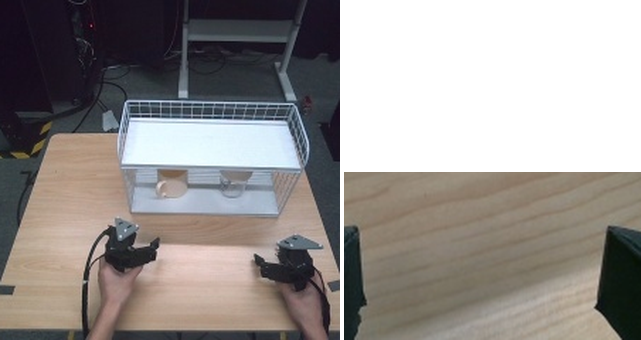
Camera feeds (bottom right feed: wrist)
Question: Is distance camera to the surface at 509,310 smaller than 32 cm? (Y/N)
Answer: Y

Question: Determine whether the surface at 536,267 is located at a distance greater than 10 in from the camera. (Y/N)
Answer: N

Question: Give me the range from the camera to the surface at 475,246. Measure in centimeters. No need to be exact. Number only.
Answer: 16

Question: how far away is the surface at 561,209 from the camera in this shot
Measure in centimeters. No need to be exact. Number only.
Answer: 18

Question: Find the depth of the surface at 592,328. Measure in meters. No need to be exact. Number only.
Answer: 0.16

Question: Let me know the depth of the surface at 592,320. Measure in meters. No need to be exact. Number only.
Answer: 0.16

